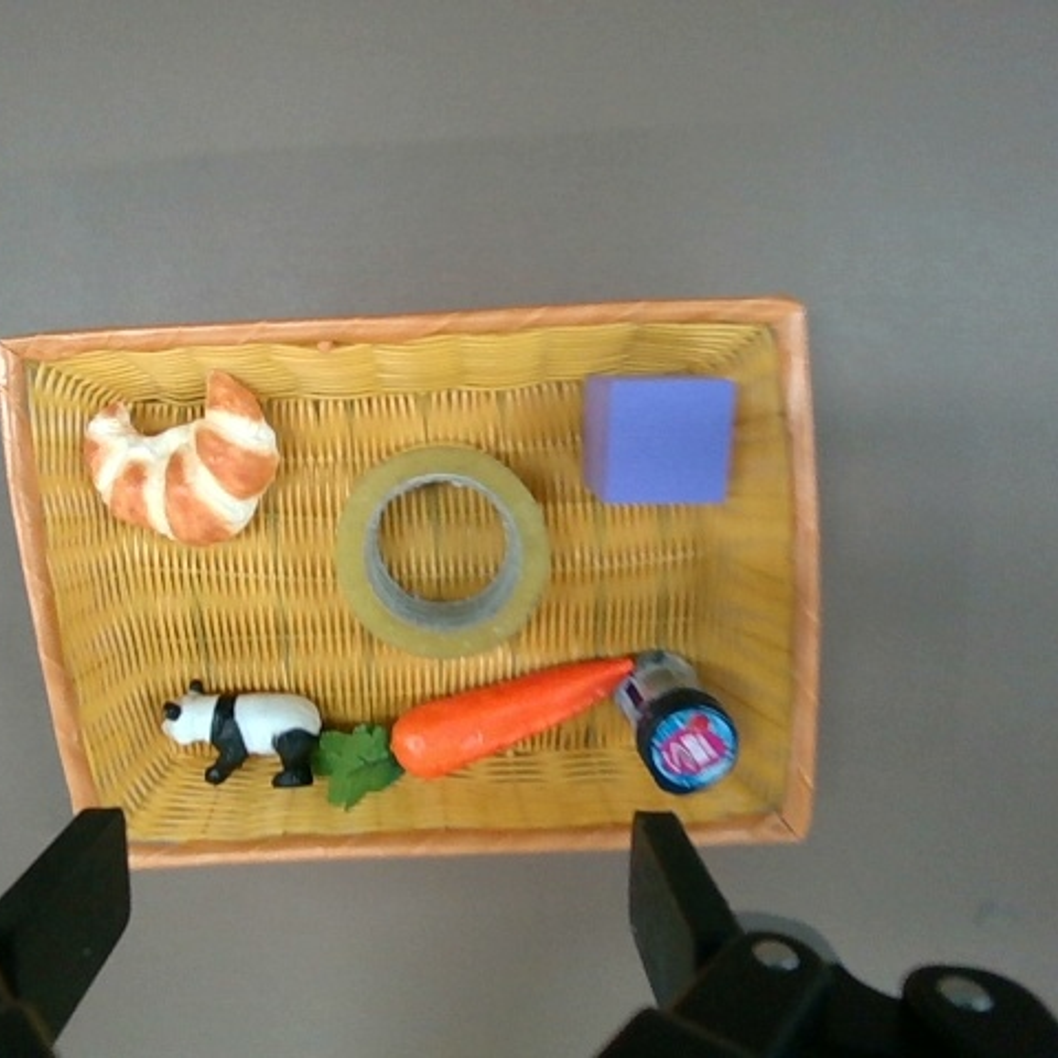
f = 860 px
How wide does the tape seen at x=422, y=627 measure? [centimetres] 10.8
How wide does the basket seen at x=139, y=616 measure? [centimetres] 27.8
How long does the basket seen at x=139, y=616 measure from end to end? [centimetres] 39.8
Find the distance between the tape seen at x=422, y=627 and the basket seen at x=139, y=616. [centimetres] 16.9
